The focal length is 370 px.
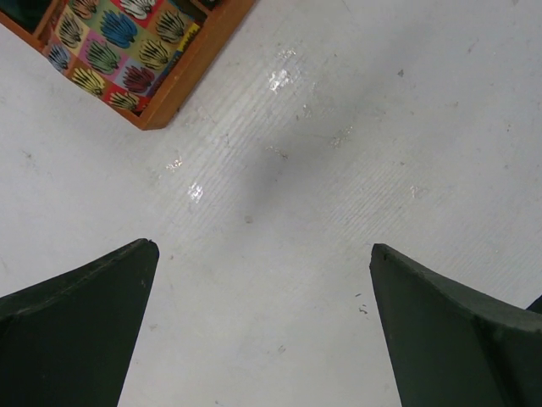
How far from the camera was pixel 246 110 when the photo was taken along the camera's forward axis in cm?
29.2

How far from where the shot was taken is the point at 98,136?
0.989ft

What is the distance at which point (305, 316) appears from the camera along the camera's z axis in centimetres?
32.9

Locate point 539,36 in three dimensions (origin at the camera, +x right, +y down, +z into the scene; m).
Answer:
(0.200, -0.124, 0.270)

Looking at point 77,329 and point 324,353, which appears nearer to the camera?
point 77,329

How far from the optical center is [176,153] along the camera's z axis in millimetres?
301

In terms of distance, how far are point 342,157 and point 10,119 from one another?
0.899ft

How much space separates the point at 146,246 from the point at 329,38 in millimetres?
217

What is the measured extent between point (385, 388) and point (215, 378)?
162mm

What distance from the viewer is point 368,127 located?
29.1cm

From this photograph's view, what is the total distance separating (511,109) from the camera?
28.2 centimetres

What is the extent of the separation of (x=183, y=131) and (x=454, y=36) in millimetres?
221

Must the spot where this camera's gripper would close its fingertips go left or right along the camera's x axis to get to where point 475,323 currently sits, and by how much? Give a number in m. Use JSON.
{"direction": "right", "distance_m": 0.044}

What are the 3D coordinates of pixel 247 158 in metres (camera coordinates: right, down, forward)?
(-0.019, -0.037, 0.300)

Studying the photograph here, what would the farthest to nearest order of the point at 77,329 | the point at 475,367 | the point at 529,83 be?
the point at 529,83 > the point at 77,329 > the point at 475,367

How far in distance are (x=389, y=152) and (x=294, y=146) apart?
77 mm

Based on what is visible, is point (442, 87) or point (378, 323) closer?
point (442, 87)

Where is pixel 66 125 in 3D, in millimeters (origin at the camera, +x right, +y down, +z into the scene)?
(-168, -64, 300)

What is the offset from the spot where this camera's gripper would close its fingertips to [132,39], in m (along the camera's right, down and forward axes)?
(-0.075, -0.112, 0.060)

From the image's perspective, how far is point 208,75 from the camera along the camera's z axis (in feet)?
0.942

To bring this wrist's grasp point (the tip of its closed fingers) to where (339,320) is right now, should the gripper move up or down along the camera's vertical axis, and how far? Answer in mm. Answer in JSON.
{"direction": "down", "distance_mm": 86}

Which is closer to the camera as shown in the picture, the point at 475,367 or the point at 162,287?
the point at 475,367

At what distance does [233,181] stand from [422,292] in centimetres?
22.5

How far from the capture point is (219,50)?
28.2 cm

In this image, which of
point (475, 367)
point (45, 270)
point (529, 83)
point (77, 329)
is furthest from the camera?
point (45, 270)

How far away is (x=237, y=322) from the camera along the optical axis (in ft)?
1.093

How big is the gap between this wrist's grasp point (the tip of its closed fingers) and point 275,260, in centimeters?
17.2
